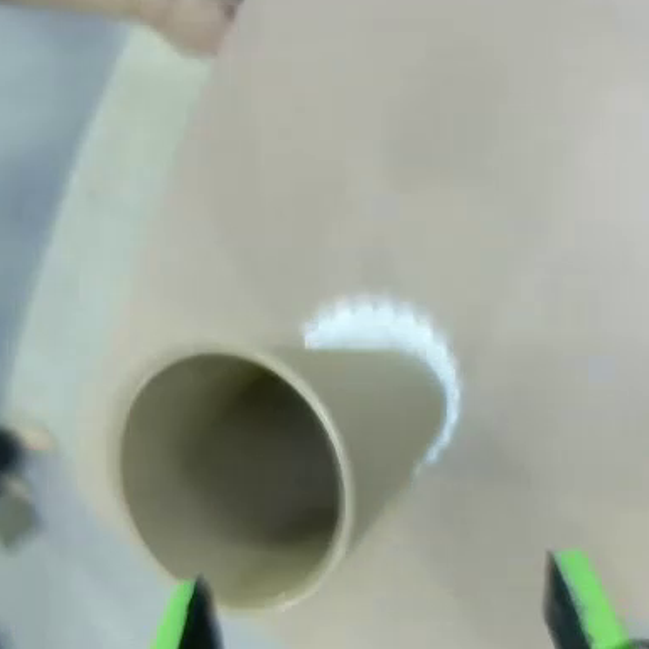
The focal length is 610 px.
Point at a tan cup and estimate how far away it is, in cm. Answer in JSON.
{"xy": [262, 457], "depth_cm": 26.1}
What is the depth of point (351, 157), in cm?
31.9
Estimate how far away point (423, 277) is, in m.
0.31
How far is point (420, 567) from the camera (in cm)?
32.4
